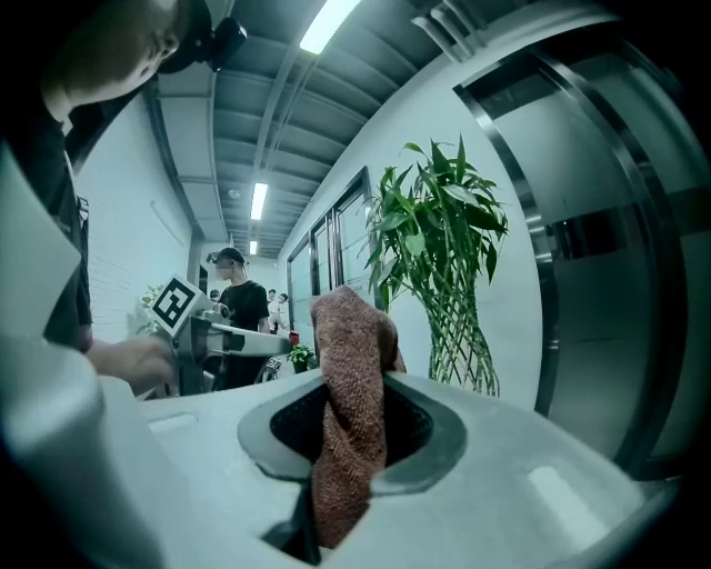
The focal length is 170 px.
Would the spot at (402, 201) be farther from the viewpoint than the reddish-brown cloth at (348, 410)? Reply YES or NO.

YES.

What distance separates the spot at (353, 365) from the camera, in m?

0.079 meters.

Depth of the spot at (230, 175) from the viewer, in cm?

201.2 centimeters.

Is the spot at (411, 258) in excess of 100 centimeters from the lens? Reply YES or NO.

NO.

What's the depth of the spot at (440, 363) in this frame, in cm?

58.1 centimeters.

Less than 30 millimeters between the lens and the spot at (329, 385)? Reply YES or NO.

NO.

